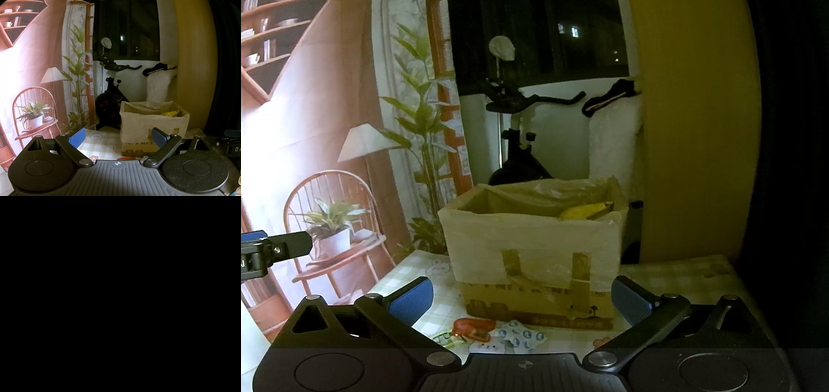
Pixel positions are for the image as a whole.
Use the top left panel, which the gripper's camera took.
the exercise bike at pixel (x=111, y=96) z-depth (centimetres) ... 148
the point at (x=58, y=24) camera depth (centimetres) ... 74
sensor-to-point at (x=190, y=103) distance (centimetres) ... 73
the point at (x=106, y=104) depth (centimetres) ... 156
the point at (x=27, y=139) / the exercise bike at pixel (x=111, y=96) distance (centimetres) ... 111
